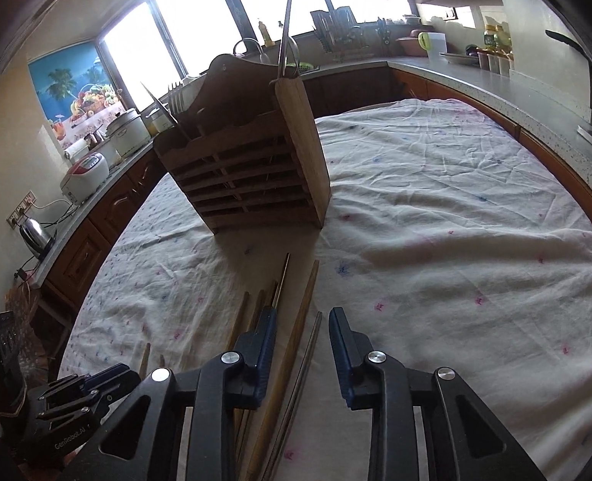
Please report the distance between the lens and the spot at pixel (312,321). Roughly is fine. Around 16 cm.
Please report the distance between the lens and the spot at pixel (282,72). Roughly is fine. Around 16 cm.
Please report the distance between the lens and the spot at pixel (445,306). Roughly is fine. Around 13 cm.
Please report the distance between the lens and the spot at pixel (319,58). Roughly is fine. Around 123 cm.
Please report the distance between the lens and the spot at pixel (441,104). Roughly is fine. Around 37 cm.
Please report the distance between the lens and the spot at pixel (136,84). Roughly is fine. Around 151 cm.
